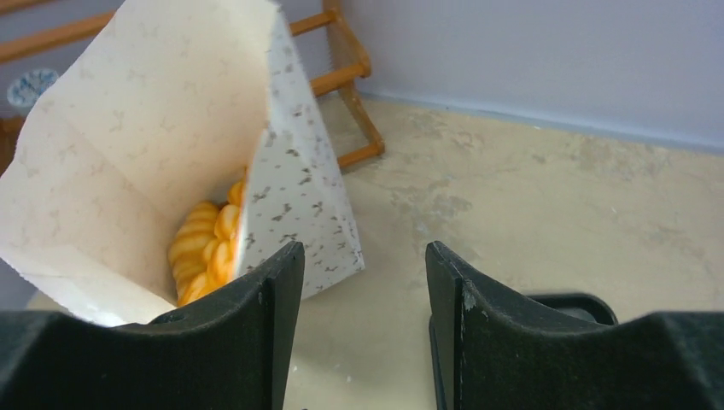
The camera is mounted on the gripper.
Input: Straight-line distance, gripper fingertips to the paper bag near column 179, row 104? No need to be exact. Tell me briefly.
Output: The distance separating the paper bag near column 179, row 104 from the fingertips is 26 centimeters.
